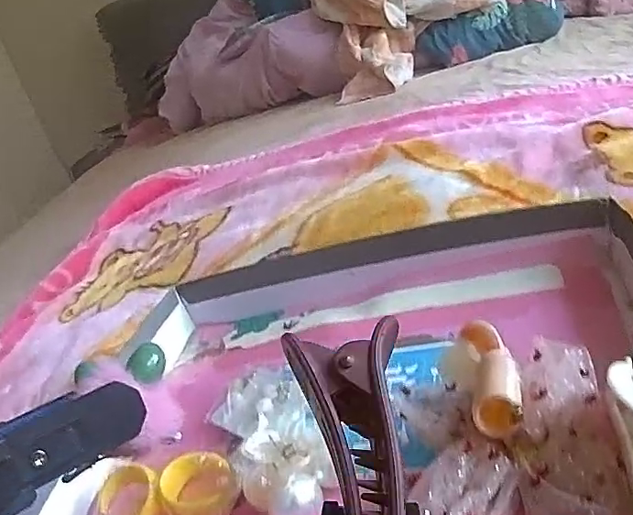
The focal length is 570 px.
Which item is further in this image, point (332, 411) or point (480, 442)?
point (480, 442)

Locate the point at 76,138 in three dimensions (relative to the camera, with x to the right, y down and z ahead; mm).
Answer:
(-1261, -676, 2766)

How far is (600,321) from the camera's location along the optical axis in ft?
0.848

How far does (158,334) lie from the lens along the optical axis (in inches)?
14.61

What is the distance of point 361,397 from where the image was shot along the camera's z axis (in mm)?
113

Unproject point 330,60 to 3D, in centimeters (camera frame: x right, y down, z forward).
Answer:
(2.3, -44.8, 122.5)

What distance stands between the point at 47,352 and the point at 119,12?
2.152 meters

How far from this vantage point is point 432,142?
0.589 m

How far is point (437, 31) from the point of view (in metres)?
1.116

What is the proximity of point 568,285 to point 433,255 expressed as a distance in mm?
85

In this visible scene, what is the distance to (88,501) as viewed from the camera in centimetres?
27.0

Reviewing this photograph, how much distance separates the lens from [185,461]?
25.3cm

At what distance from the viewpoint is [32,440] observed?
0.448 feet

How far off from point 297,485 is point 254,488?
0.70 inches

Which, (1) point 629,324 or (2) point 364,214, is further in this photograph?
(2) point 364,214

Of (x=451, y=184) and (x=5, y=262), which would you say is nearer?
(x=451, y=184)

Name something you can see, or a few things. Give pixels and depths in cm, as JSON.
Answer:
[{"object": "pink floor", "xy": [591, 307], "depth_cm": 27.1}, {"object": "orange clip", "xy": [487, 381], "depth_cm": 19.6}]

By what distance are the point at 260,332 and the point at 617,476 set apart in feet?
0.835
